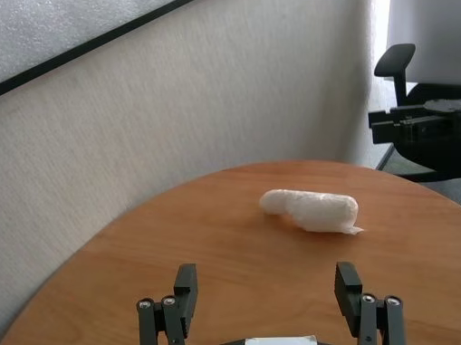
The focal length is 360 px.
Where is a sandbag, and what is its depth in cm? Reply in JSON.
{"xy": [312, 210], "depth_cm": 41.8}
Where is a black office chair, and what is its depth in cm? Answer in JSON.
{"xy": [401, 63], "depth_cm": 110.2}
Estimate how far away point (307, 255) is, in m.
0.41
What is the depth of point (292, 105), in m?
0.91
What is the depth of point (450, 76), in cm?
117.9
